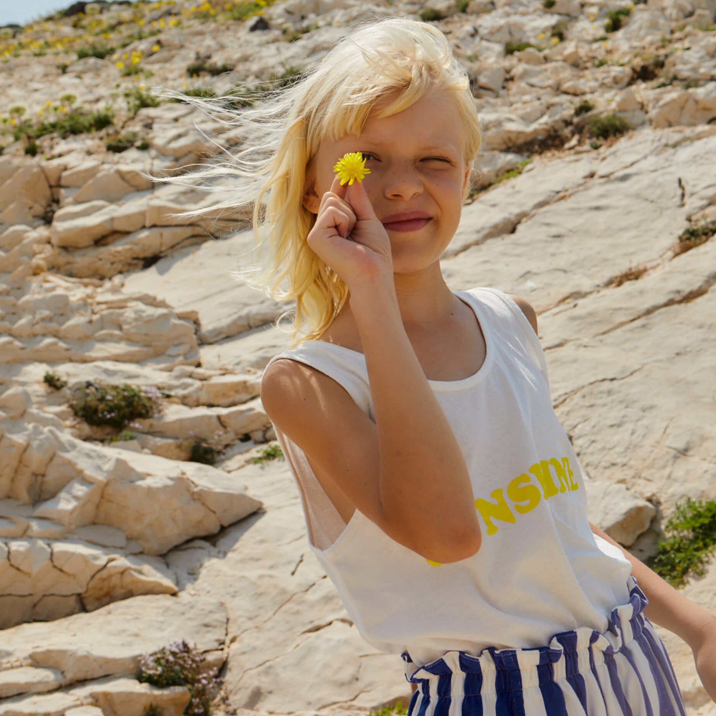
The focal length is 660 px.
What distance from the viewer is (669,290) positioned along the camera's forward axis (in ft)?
18.5

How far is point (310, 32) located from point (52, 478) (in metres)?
11.9

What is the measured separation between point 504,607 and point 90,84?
15.1m

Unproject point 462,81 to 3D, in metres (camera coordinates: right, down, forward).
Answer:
(0.23, -0.61, 1.45)

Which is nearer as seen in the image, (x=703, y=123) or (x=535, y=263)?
(x=535, y=263)

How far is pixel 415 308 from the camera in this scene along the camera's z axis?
1462 millimetres

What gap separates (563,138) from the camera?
30.5 ft

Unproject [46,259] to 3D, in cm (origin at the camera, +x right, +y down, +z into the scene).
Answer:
(-415, -131, 873)

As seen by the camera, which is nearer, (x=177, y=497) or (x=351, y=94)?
(x=351, y=94)

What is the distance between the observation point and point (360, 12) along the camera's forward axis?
1442cm

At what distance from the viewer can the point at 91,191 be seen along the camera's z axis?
378 inches

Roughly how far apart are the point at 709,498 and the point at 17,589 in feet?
13.8

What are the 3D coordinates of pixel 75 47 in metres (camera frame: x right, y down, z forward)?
(-7.39, -8.12, 17.07)

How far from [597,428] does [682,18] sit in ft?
32.1

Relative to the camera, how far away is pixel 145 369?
6.86 metres

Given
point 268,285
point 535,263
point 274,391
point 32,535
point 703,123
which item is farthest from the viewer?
point 703,123

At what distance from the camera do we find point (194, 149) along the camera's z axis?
10.3m

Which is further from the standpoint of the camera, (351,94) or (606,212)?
(606,212)

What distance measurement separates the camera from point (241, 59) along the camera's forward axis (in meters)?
13.6

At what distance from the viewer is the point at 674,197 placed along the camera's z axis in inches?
279

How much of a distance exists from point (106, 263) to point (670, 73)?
8.33 metres

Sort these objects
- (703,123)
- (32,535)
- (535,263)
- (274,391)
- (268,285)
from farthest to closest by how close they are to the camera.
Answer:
(703,123) > (535,263) > (32,535) > (268,285) > (274,391)

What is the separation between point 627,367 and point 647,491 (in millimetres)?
1222
